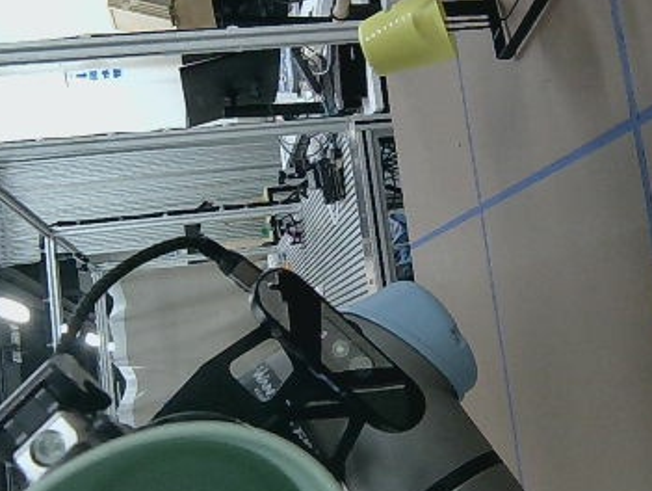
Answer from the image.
At what distance from the camera does the spot at pixel (547, 238) appear? Report lengths in mm. Just the number.
867
At what distance from the camera does the spot at pixel (331, 359) appear? Report lengths in mm. Just the number.
379
At what distance from the camera does the spot at pixel (489, 77) appear? Report lengths in mm. Just the number.
977
At what distance from the camera does the spot at pixel (487, 350) appear? Report lengths in mm. Just the number.
1104
At what distance from the camera does the spot at pixel (78, 62) appear? Report lengths in mm. Just the number.
1603
At what distance from the camera does the spot at pixel (580, 287) appear? Report lengths in mm. Just the number.
801
